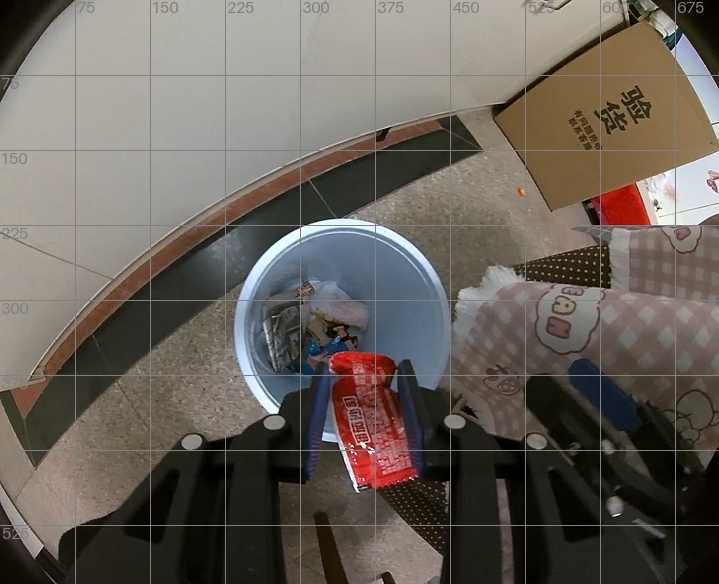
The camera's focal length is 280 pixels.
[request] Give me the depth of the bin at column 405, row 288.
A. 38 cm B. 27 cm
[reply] A. 38 cm
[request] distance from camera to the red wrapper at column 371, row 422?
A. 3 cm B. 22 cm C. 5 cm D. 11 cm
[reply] D. 11 cm
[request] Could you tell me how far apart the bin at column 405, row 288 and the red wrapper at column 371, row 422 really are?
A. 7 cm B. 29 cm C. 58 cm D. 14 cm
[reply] B. 29 cm
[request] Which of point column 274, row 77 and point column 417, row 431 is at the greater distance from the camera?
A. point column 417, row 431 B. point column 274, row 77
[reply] B. point column 274, row 77
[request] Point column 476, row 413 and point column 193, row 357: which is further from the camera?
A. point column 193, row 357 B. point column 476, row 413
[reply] A. point column 193, row 357
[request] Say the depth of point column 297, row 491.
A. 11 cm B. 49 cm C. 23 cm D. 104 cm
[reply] B. 49 cm
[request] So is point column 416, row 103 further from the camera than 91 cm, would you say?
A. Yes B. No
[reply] B. No
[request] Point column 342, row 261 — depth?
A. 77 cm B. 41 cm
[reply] B. 41 cm
